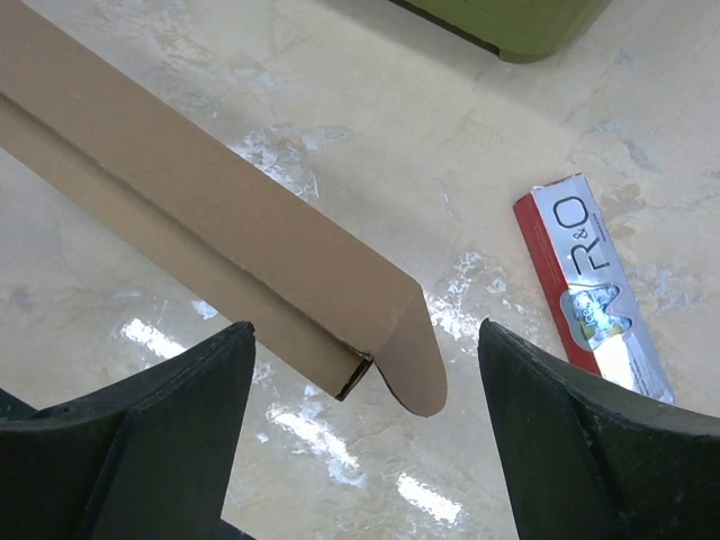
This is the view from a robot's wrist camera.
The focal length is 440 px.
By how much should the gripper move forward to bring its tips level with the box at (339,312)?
1.9 centimetres
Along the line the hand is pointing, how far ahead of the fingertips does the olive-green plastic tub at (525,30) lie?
28.9 centimetres
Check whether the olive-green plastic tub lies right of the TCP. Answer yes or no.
yes
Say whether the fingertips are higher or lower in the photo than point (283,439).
higher
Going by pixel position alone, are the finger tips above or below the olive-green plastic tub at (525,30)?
below
